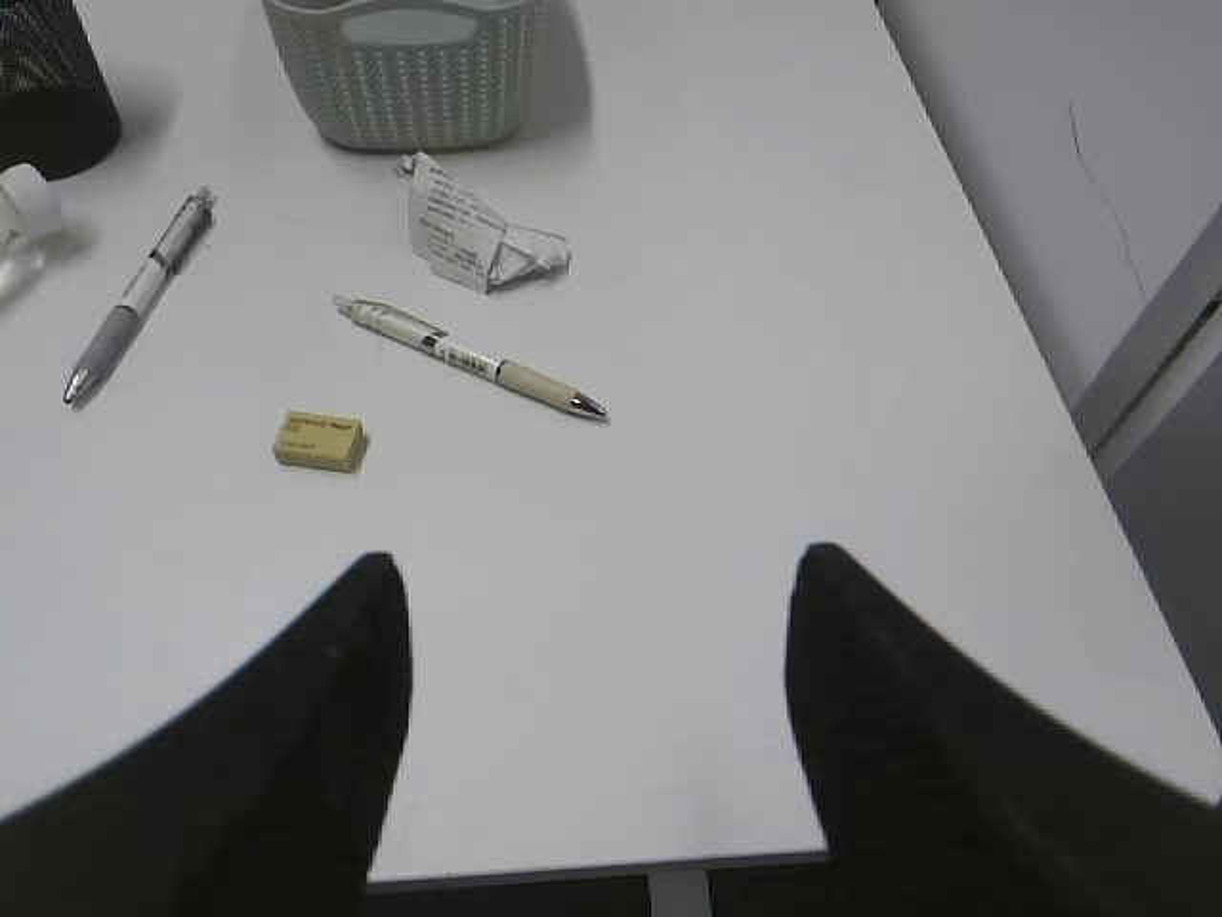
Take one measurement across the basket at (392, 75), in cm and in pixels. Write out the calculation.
Actual span ≈ 12.7 cm
Edges: (289, 75), (533, 75)
Span in pixels = 533 - 289 = 244 px
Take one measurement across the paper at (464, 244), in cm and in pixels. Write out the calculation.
Actual span ≈ 4.1 cm
Edges: (445, 276), (488, 206)
Span in pixels = sqrt((488 - 445)^2 + (276 - 206)^2) = 82 px
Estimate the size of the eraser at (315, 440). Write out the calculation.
Actual span ≈ 3.6 cm
Edges: (277, 436), (364, 447)
Span in pixels = sqrt((364 - 277)^2 + (447 - 436)^2) = 88 px
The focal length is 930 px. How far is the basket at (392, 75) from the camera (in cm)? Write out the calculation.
Depth = focal length * actual span / span in pixels = 930 * 12.7 / 244 = 48.4 cm
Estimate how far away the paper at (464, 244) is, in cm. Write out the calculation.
Depth = focal length * actual span / span in pixels = 930 * 4.1 / 82 = 46.5 cm
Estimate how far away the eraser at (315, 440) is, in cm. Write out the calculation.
Depth = focal length * actual span / span in pixels = 930 * 3.6 / 88 = 38.0 cm
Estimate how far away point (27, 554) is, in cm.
36.8
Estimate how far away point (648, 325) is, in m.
0.462
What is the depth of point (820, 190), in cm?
53.4
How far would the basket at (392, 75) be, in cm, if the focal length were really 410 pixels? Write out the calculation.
Depth = focal length * actual span / span in pixels = 410 * 12.7 / 244 = 21.3 cm
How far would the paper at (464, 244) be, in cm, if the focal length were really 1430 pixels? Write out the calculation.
Depth = focal length * actual span / span in pixels = 1430 * 4.1 / 82 = 71.5 cm
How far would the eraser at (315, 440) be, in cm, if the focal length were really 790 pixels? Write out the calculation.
Depth = focal length * actual span / span in pixels = 790 * 3.6 / 88 = 32.3 cm
